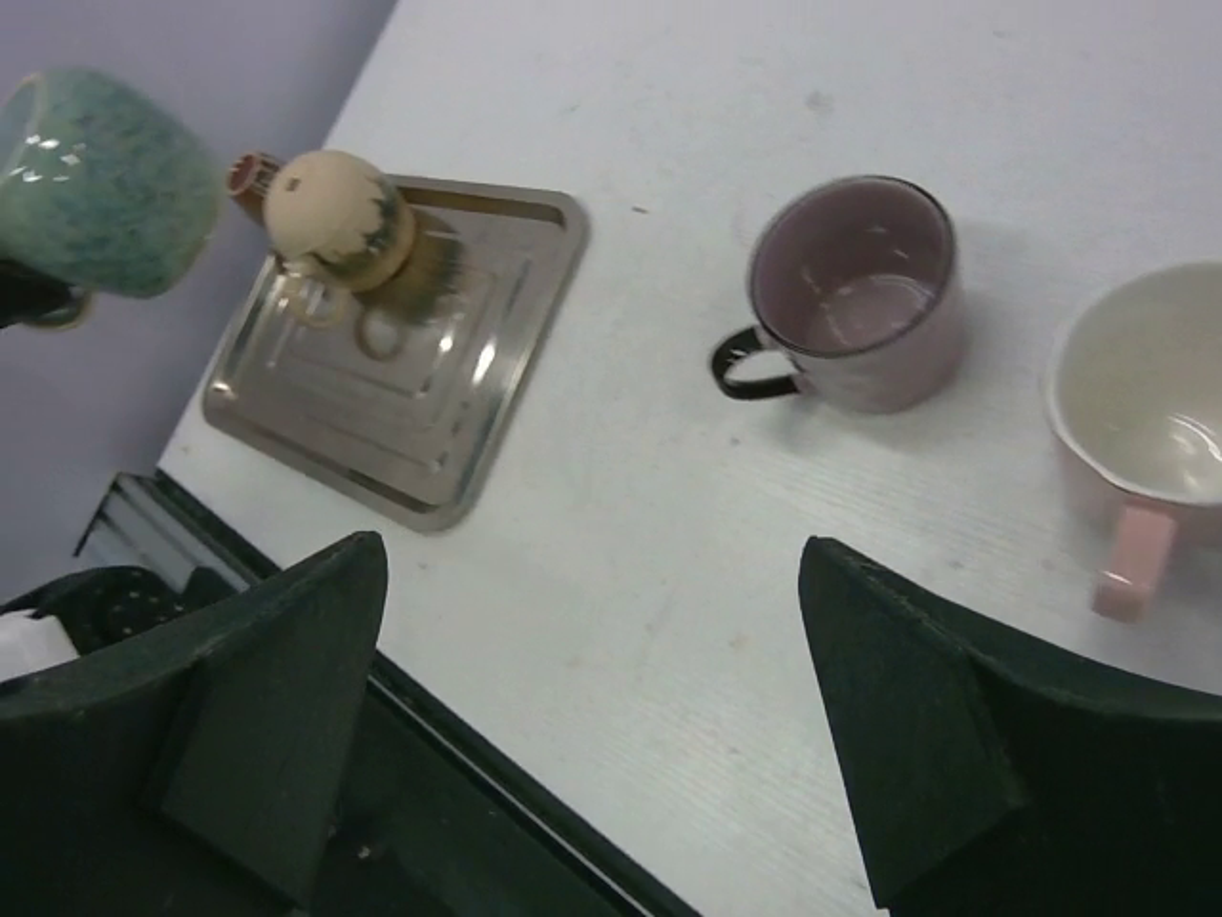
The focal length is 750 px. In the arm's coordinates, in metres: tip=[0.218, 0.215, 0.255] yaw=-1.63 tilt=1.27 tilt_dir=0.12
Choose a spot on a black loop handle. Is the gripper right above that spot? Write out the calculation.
Black loop handle: pixel (745, 342)
Spot straight below the gripper: (866, 655)
Offset right in the picture ≈ -0.023 m
Offset up in the picture ≈ 0.136 m
Picture right, in the arm's axes = (cos(yaw), sin(yaw)) = (cos(-1.63), sin(-1.63)) = (-0.059, -0.998)
Picture up, in the arm's axes = (-sin(yaw), cos(yaw)) = (0.998, -0.059)
Move = offset right × picture right + offset up × picture up = -0.023 × (-0.059, -0.998) + 0.136 × (0.998, -0.059) = (0.137, 0.015) m
New position = tip + move = (0.218, 0.215) + (0.137, 0.015) = (0.355, 0.230) m
Distance to move = √(0.137² + 0.015²) = 0.138 m
Lined up (within 0.02 m)? 0.138 ≥ 0.02, so no
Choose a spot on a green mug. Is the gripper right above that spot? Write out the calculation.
Green mug: pixel (111, 191)
Spot straight below the gripper: (866, 655)
Offset right in the picture ≈ -0.276 m
Offset up in the picture ≈ 0.206 m
Picture right, in the arm's axes = (cos(yaw), sin(yaw)) = (cos(-1.63), sin(-1.63)) = (-0.059, -0.998)
Picture up, in the arm's axes = (-sin(yaw), cos(yaw)) = (0.998, -0.059)
Move = offset right × picture right + offset up × picture up = -0.276 × (-0.059, -0.998) + 0.206 × (0.998, -0.059) = (0.222, 0.263) m
New position = tip + move = (0.218, 0.215) + (0.222, 0.263) = (0.440, 0.478) m
Distance to move = √(0.222² + 0.263²) = 0.344 m
Lined up (within 0.02 m)? 0.344 ≥ 0.02, so no
